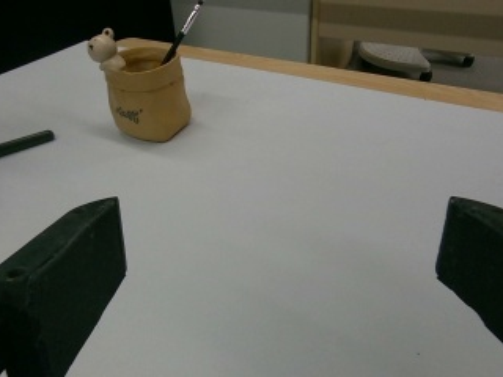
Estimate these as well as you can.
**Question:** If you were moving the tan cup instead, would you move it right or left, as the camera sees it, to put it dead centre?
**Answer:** right

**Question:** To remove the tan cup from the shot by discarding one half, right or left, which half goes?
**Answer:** left

